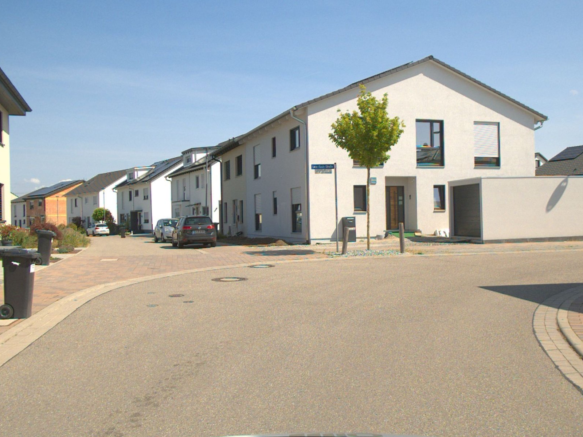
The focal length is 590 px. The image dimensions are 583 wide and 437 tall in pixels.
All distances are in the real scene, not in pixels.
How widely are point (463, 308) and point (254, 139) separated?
27.5 meters

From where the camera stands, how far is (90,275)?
1412 centimetres

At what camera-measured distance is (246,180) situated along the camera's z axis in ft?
124

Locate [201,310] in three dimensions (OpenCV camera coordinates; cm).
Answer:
(-141, 137, 926)

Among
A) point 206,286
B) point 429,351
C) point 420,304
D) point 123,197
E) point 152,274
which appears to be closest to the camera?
point 429,351

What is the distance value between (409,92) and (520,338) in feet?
74.5

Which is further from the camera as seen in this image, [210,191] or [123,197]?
[123,197]

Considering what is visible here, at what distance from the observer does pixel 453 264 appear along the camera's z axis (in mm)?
16233

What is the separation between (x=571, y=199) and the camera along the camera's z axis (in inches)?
969

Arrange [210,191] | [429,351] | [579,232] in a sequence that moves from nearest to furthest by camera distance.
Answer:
[429,351] < [579,232] < [210,191]

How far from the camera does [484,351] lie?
260 inches

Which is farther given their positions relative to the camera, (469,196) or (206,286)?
(469,196)

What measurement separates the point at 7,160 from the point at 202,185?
29376mm

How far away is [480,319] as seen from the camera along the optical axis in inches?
336

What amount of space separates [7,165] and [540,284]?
21.8m

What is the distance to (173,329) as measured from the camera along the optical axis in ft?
25.6

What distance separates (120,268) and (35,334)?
8.40 m

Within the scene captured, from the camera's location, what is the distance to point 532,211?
24.2m

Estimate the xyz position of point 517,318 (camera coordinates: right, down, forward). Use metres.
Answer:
(3.28, 1.38, 8.48)

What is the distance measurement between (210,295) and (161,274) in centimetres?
400

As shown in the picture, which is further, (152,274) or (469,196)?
(469,196)

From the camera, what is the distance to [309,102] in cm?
2658

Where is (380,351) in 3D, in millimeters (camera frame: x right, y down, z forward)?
(998, 1417, 6563)
